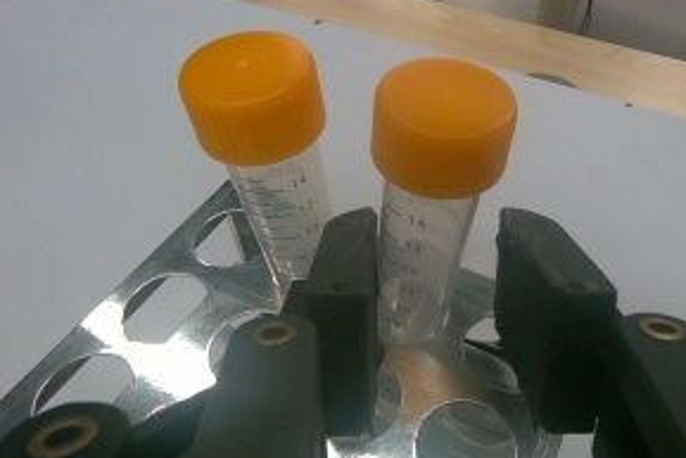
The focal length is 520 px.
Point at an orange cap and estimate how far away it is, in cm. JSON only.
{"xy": [248, 86], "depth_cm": 7.5}
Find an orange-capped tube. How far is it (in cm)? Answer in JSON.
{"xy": [445, 103], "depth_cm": 7.4}
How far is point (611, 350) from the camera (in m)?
0.07
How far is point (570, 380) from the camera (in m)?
0.08
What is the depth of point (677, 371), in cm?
6.4
